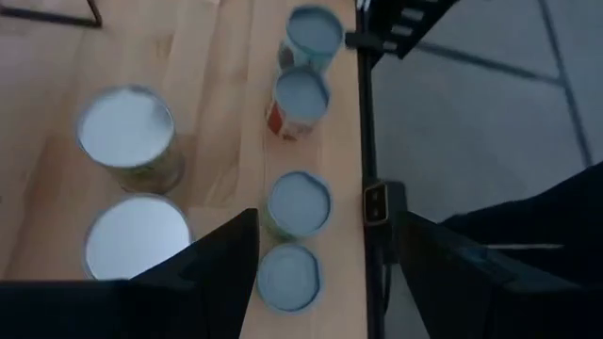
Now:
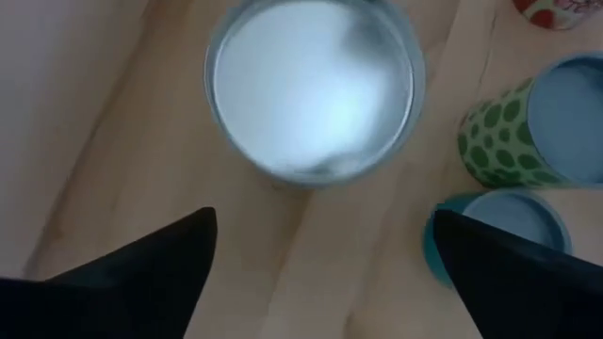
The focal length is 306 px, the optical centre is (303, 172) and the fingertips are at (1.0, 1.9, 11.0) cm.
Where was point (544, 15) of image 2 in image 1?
[286, 136]
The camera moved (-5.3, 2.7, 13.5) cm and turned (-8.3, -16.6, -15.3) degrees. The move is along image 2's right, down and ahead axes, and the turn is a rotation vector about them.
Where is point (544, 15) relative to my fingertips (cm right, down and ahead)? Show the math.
In image 1: (286, 136)
Lens distortion: small
With the camera's turn undone = (286, 136) rotated by (8.3, 16.6, 15.3) degrees = (393, 97)
Parallax in x = 393 - 544 = -151 px
Pixels from centre = 393 - 303 = 90 px
Depth = (focal length × move right - pixels from centre × move ahead) / parallax = (306 × (-5.3) - 90 × 13.5) / (-151) = (-1621.8 - 1215) / (-151) = -2836.8 / (-151) = 18.8 cm
Right of the camera ≈ 15.0 cm
Down from the camera ≈ -9.8 cm
Offset = (right, down, depth) - fingertips = (15.0, -9.8, 18.8) - (1.0, 1.9, 11.0) = (14.0, -11.7, 7.8) cm
Between the fingers? no
